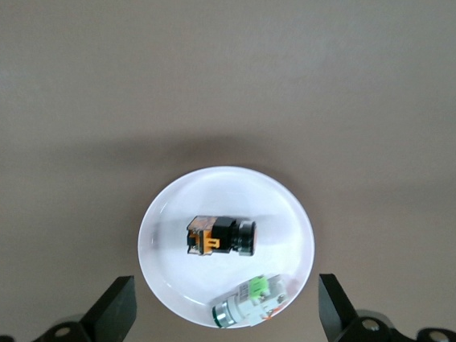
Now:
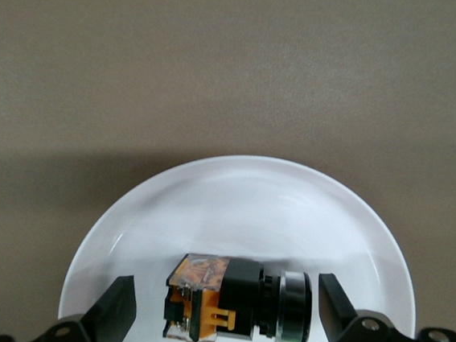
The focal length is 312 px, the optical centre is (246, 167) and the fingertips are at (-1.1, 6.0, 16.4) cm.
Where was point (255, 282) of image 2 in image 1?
[228, 226]
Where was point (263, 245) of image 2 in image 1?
[235, 209]
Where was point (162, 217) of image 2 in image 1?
[183, 198]
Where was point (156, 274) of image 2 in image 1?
[182, 226]
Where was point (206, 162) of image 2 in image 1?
[202, 170]
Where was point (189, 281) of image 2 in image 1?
[197, 227]
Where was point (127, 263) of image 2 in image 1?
[167, 222]
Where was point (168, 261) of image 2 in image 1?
[187, 219]
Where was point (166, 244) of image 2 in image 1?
[186, 211]
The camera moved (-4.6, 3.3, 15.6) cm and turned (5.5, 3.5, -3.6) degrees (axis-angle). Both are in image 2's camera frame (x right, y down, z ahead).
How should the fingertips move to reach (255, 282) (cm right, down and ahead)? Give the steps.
Same point in image 1: (228, 226)
Lens distortion: small
With the camera's turn undone = (228, 226) rotated by (-5.5, -3.5, 3.6) degrees = (203, 256)
Parallax in x = 203 - 255 = -52 px
Pixels from centre = 203 - 246 = -43 px
Depth = (focal length × move right - pixels from centre × move ahead) / parallax = (312 × (-4.6) - (-43) × 15.6) / (-52) = (-1435.2 - (-670.8)) / (-52) = -764.4 / (-52) = 14.7 cm
Right of the camera = (x - centre x) × depth / focal length = (255 - 246) × 14.7 / 312 = 0.4 cm
Down from the camera = (y - centre y) × depth / focal length = (282 - 167) × 14.7 / 312 = 5.4 cm
From the fingertips = (right, down, depth) - fingertips = (0.4, 5.4, 14.7) - (-1.1, 6.0, 16.4) = (1.5, -0.6, -1.7) cm
If I closed now, would that point be between the fingertips? yes
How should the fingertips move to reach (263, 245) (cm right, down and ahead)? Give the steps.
Same point in image 1: (235, 209)
Lens distortion: small
With the camera's turn undone = (235, 209) rotated by (-5.5, -3.5, 3.6) degrees = (212, 239)
Parallax in x = 212 - 263 = -51 px
Pixels from centre = 212 - 246 = -34 px
Depth = (focal length × move right - pixels from centre × move ahead) / parallax = (312 × (-4.6) - (-34) × 15.6) / (-51) = (-1435.2 - (-530.4)) / (-51) = -904.8 / (-51) = 17.7 cm
Right of the camera = (x - centre x) × depth / focal length = (263 - 246) × 17.7 / 312 = 1.0 cm
Down from the camera = (y - centre y) × depth / focal length = (245 - 167) × 17.7 / 312 = 4.4 cm
From the fingertips = (right, down, depth) - fingertips = (1.0, 4.4, 17.7) - (-1.1, 6.0, 16.4) = (2.1, -1.6, 1.3) cm
If I closed now, would that point be between the fingertips? no
